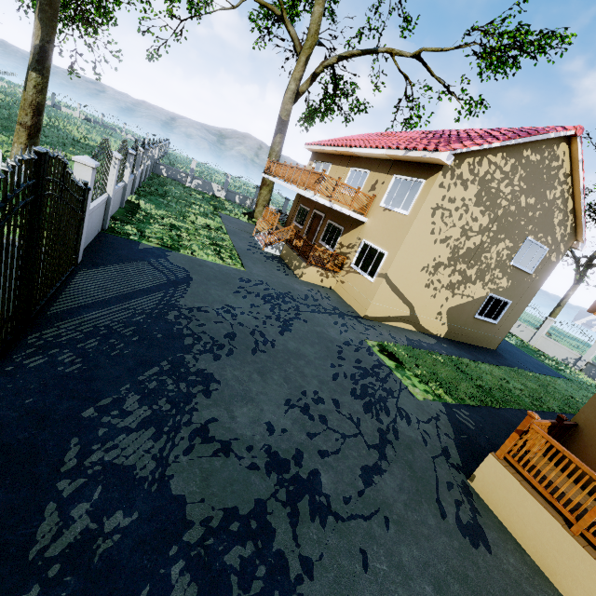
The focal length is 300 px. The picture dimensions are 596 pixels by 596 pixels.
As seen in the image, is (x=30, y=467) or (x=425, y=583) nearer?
(x=30, y=467)

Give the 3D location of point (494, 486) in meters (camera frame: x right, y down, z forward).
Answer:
(3.63, 3.48, 5.49)

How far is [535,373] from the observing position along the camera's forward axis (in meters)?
15.6

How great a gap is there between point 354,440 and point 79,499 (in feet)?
14.0

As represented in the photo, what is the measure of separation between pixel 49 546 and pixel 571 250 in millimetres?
40272

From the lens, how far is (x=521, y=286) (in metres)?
15.4

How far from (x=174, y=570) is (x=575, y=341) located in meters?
55.6

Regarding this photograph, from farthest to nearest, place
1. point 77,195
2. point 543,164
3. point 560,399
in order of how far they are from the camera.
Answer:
point 560,399 → point 543,164 → point 77,195

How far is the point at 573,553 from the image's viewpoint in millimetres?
4438

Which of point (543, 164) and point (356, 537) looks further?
point (543, 164)

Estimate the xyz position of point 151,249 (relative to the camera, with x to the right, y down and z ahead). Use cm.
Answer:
(-512, -171, 1040)

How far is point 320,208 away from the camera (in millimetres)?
18500

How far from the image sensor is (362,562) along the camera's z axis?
12.2 feet

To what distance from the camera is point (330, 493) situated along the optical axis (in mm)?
4449

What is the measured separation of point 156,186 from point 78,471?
871 inches

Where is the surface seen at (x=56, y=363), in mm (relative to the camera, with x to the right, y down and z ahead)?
(-3735, 1015, 4605)

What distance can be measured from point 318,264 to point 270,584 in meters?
12.3

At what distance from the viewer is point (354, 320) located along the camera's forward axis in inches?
474

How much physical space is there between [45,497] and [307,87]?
26268mm

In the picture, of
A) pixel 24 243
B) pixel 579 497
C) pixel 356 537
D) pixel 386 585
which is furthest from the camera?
pixel 579 497

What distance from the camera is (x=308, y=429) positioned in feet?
17.9

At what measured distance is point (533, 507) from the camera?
4.95 m

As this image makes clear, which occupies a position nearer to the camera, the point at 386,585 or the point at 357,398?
the point at 386,585
